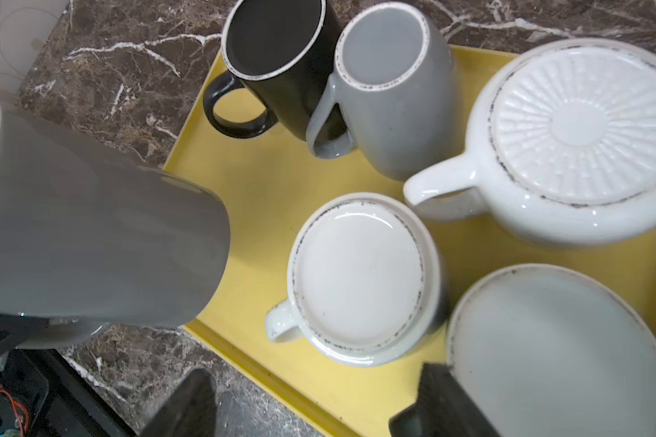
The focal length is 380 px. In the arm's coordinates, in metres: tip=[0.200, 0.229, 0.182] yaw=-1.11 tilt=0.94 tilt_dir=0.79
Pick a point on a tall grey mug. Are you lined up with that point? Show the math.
Tall grey mug: pixel (394, 85)
Going straight down, the gripper lands at: (395, 364)
Offset right in the picture ≈ 0.017 m
Offset up in the picture ≈ 0.121 m
Picture right, in the arm's axes = (cos(yaw), sin(yaw)) = (cos(-1.11), sin(-1.11)) = (0.445, -0.896)
Picture up, in the arm's axes = (-sin(yaw), cos(yaw)) = (0.896, 0.445)
Move = offset right * picture right + offset up * picture up = 0.017 * (0.445, -0.896) + 0.121 * (0.896, 0.445) = (0.116, 0.039) m
New position = tip + move = (0.200, 0.229) + (0.116, 0.039) = (0.316, 0.268) m
Length of the move = sqrt(0.116^2 + 0.039^2) = 0.122 m
Lined up (within 0.02 m)? 0.122 >= 0.02, so no
